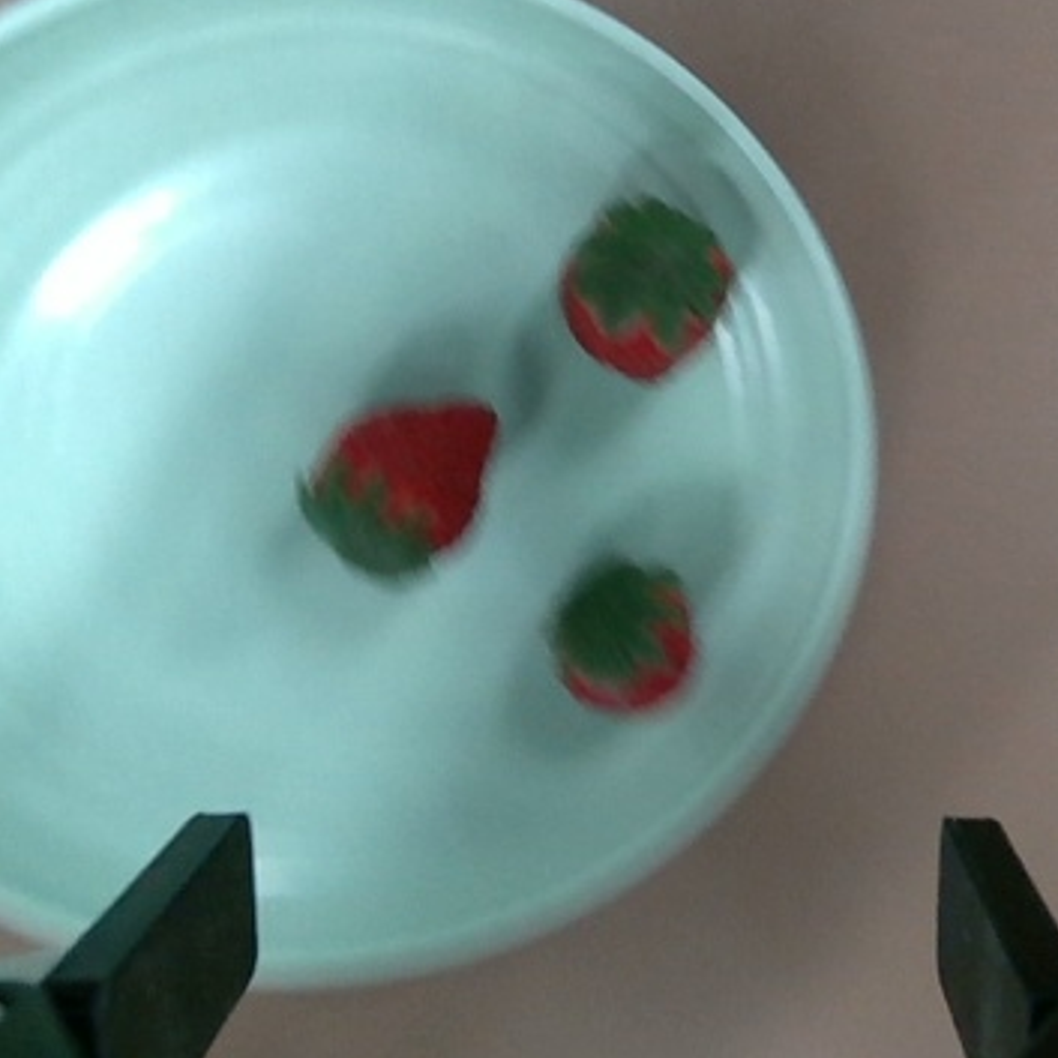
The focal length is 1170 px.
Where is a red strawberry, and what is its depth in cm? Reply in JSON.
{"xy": [388, 496], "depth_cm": 20.6}
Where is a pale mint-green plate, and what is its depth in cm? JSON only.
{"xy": [223, 196], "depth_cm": 21.0}
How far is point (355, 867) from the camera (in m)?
0.245
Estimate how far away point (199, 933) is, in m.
0.133
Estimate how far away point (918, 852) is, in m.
0.304
